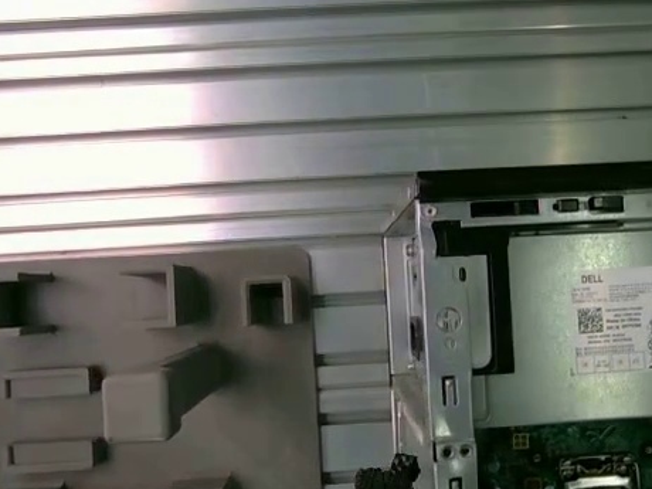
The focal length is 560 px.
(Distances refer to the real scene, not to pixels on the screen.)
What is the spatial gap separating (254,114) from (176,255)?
110mm

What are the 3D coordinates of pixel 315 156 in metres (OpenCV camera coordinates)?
(-0.007, -0.059, 0.387)

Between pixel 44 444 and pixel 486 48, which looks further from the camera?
pixel 486 48

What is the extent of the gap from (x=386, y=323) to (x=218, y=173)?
152mm

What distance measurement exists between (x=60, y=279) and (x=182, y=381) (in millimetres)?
155

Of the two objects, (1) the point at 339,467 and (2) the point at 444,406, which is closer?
(2) the point at 444,406

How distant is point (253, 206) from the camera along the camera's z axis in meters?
0.385

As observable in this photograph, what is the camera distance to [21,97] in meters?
0.395

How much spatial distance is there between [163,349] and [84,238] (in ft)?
0.305

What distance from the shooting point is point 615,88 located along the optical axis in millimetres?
388

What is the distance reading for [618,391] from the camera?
0.217 m

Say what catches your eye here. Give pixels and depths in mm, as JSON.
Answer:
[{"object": "holder", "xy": [139, 401], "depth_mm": 232}]

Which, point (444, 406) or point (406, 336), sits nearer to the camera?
point (444, 406)

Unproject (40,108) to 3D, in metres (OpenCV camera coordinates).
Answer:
(-0.195, -0.092, 0.394)

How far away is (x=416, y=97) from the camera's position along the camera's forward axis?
0.389 metres

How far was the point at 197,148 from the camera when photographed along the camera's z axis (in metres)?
0.389

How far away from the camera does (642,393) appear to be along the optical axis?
217 millimetres

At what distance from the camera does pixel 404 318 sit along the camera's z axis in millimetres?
363
